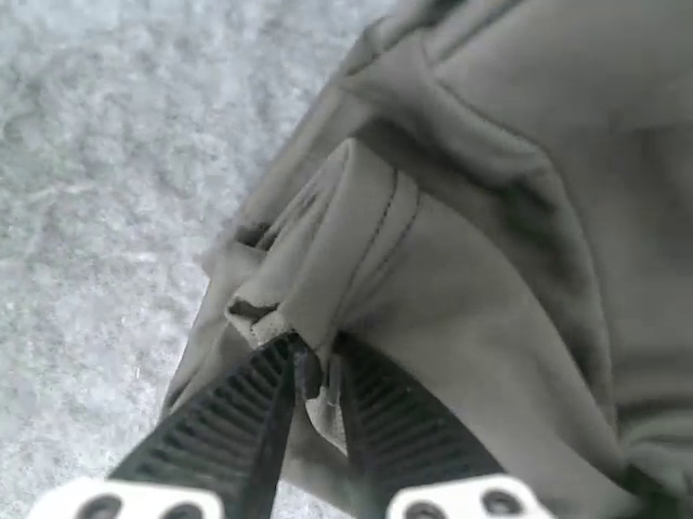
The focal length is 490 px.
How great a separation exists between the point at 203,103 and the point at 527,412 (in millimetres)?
125

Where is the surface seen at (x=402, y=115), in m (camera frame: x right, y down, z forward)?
(0.016, -0.037, 0.130)

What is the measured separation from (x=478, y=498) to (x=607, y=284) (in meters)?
0.098

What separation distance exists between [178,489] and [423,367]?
73mm

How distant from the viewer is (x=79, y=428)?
0.632 ft

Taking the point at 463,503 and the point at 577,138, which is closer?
the point at 463,503

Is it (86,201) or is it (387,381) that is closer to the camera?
(387,381)

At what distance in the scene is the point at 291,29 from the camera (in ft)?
0.423

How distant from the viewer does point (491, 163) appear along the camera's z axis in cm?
13.3

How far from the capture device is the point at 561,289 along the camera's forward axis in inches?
5.71

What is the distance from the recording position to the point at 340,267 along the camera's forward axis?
0.125 meters

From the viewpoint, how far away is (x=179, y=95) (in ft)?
0.449

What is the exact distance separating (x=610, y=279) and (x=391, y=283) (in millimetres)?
67

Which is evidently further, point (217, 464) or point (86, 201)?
point (86, 201)

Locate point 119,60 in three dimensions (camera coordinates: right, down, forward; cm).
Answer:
(-6.0, -5.3, 13.4)

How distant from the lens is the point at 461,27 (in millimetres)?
119

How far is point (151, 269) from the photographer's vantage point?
16.1cm
